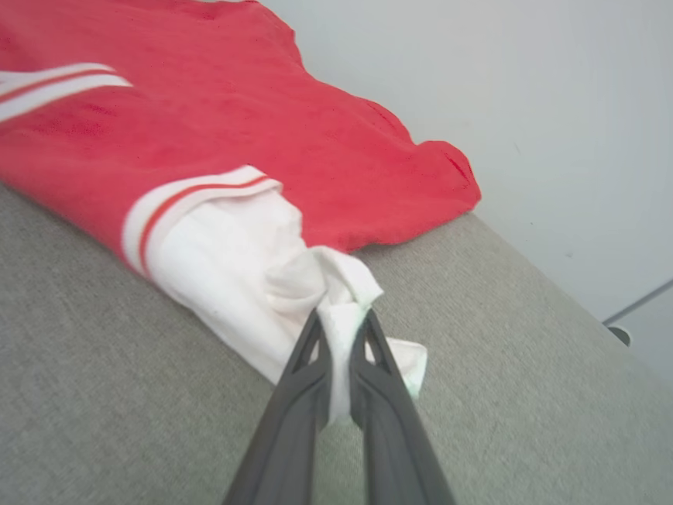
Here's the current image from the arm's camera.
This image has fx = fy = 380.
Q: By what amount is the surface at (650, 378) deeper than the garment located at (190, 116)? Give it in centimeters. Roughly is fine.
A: 6 cm
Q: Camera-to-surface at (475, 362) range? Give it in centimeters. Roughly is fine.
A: 23 cm
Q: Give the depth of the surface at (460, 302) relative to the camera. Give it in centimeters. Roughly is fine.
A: 26 cm
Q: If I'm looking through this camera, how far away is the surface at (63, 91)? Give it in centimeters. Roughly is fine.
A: 20 cm
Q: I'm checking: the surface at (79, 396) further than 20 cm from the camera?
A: no
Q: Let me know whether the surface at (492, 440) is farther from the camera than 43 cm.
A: no
